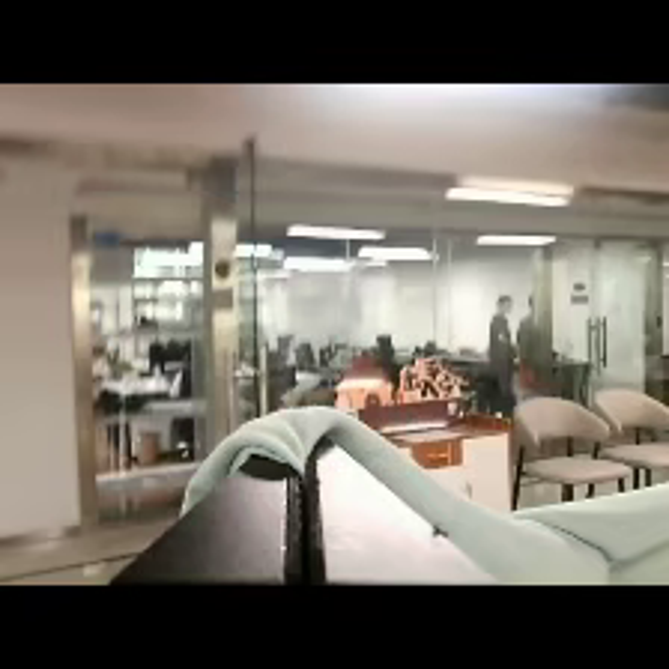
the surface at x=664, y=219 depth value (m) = 4.3
